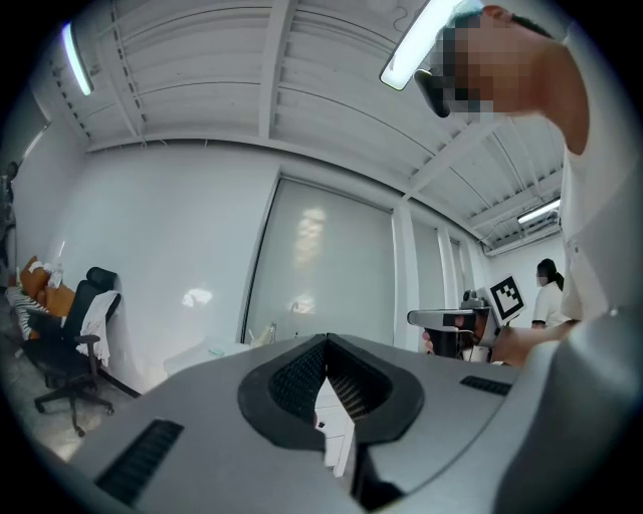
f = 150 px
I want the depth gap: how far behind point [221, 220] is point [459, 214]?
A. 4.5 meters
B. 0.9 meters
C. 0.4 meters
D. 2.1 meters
B
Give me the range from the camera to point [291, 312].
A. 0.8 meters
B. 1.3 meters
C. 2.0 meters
B
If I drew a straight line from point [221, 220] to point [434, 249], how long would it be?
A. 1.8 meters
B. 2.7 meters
B
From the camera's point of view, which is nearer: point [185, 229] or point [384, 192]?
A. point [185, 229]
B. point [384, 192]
A
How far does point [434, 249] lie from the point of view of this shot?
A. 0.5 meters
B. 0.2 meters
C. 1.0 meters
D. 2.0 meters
D
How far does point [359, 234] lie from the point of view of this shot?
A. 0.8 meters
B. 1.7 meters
B
